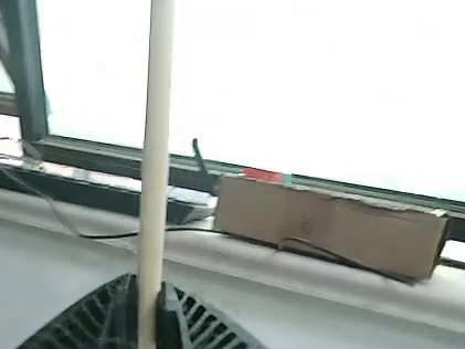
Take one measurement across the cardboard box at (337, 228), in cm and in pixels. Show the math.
Physical size ≈ 17.1 cm
Endpoints: (216, 207), (441, 247)
Size in pixels = √((441 − 216)² + (247 − 207)²) = 229 px
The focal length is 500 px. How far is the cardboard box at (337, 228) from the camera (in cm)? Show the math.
Distance = focal length × physical size ÷ size in pixels = 500 × 17.1 ÷ 229 = 37.3 cm
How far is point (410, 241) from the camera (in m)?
0.360
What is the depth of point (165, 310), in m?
0.116
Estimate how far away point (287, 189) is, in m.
0.394
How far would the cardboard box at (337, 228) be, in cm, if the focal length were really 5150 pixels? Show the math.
Distance = focal length × physical size ÷ size in pixels = 5150 × 17.1 ÷ 229 = 384.6 cm
